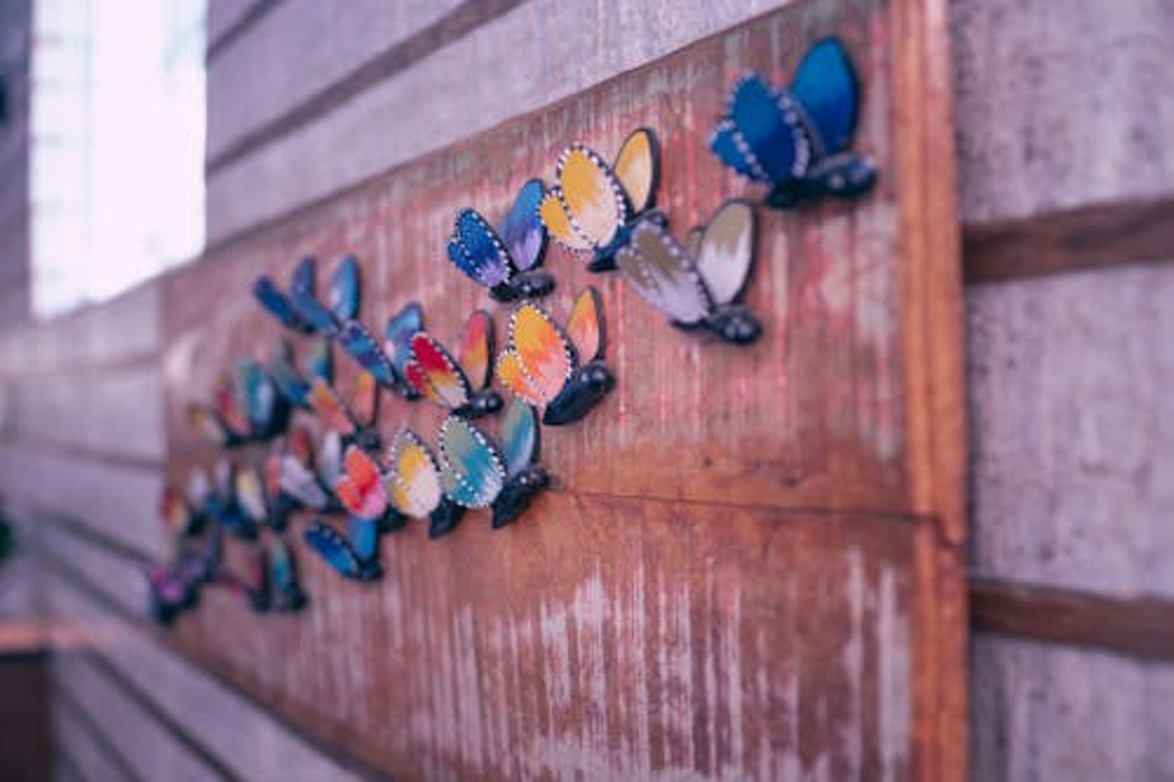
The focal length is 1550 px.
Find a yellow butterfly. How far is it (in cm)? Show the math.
Position in the image: (602, 198)
Endpoints: (564, 245), (653, 135)
Apparent span = sqrt((653 - 564)^2 + (245 - 135)^2) = 141 px
Real span: about 9.1 cm
Distance from the camera = focal length * real span / apparent span = 1550 * 9.1 / 141 = 100.0 cm
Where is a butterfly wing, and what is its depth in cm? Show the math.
Position in the image: (827, 95)
Endpoints: (820, 41), (834, 153)
Apparent span = sqrt((834 - 820)^2 + (153 - 41)^2) = 113 px
Real span: about 6.2 cm
Distance from the camera = focal length * real span / apparent span = 1550 * 6.2 / 113 = 85.0 cm
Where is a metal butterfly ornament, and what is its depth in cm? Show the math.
Position in the image: (797, 130)
Endpoints: (754, 179), (851, 62)
Apparent span = sqrt((851 - 754)^2 + (179 - 62)^2) = 152 px
Real span: about 8.3 cm
Distance from the camera = focal length * real span / apparent span = 1550 * 8.3 / 152 = 84.6 cm
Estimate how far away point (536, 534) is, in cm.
110.0
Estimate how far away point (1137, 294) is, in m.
0.782
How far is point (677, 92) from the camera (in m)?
0.950
